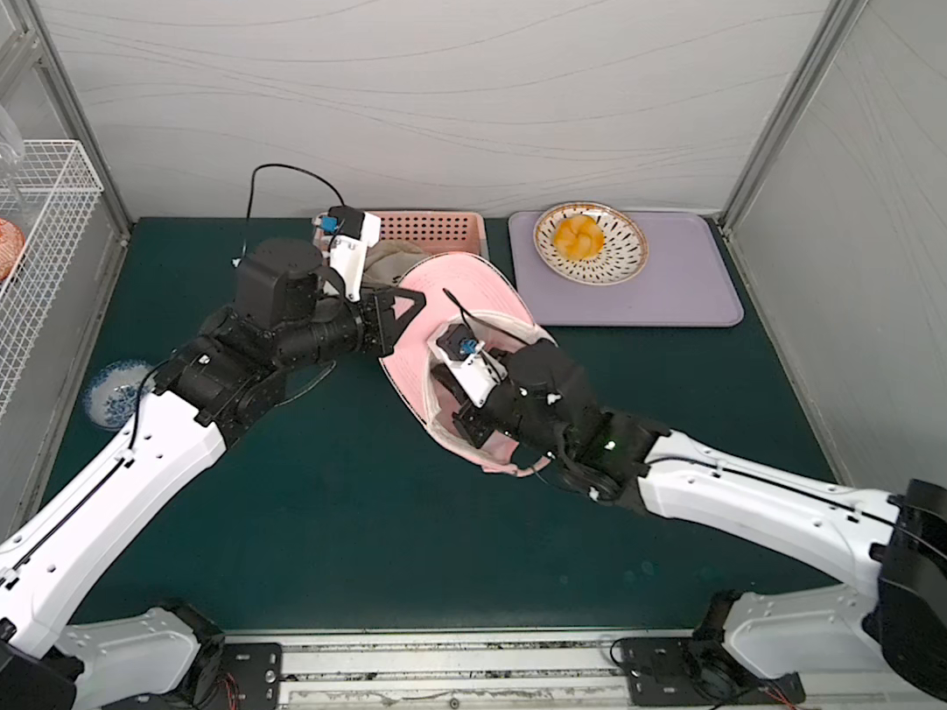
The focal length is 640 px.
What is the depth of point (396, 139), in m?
1.145
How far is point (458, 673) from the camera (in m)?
0.767
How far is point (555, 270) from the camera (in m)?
1.125
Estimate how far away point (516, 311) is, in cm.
72.4
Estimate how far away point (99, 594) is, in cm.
44.9
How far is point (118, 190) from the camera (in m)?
1.197
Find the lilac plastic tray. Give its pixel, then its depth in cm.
(686, 277), 113.5 cm
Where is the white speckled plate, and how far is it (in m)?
(622, 257), 1.164 m
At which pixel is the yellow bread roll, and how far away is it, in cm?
(578, 236), 116.7 cm
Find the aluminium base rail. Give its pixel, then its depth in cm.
(343, 680), 76.0 cm
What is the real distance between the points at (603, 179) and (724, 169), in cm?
21.9
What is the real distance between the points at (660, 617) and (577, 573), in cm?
11.1
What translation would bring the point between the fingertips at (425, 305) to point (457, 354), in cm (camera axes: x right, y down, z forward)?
3.1, 4.9, -4.1
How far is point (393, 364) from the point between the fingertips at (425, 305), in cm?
7.6
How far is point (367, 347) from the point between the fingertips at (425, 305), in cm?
10.1
